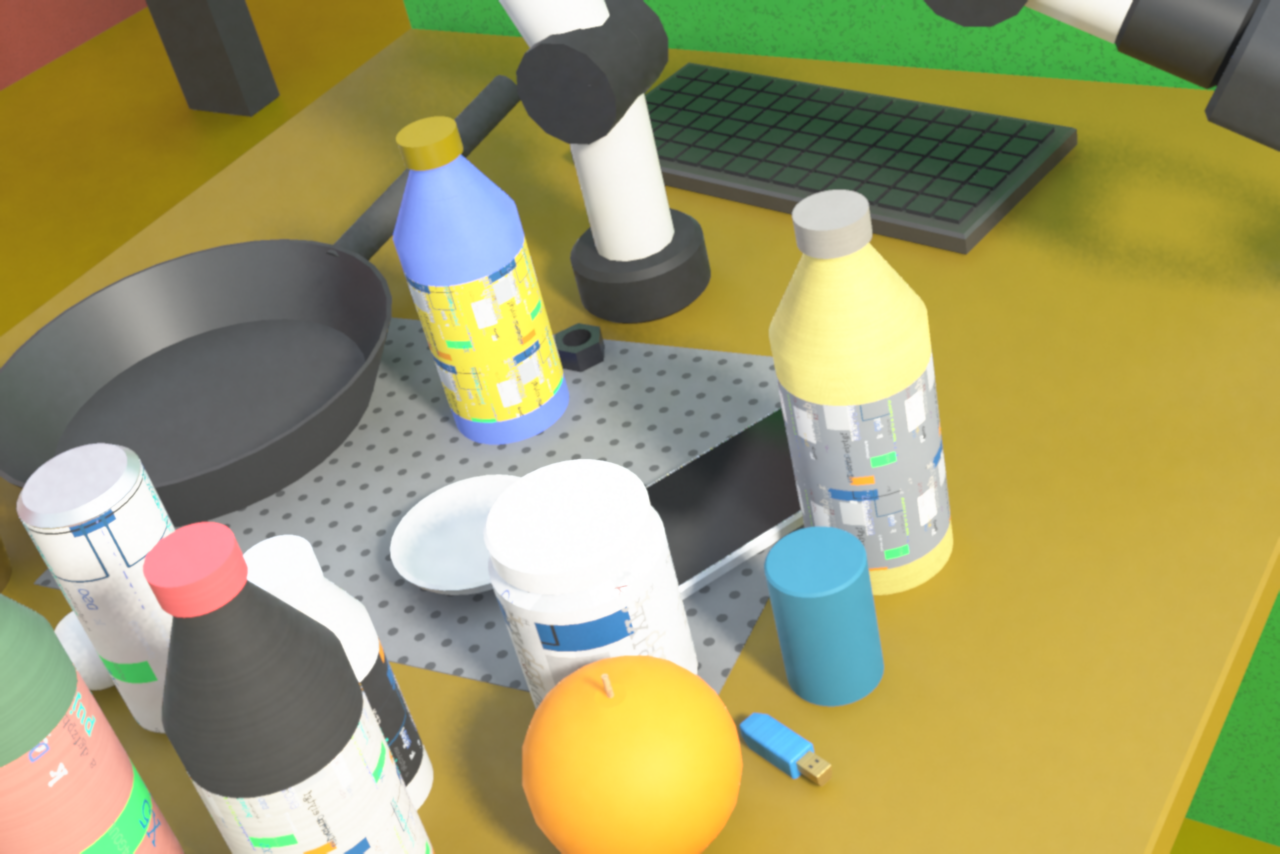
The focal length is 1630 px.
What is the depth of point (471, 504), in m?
0.81
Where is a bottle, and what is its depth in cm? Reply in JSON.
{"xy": [271, 712], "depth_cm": 52.5}
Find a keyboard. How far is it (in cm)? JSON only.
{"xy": [850, 146], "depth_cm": 100.7}
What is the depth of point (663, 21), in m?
1.22
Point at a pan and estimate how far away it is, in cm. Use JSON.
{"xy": [220, 359], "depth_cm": 98.3}
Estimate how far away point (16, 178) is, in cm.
309.0
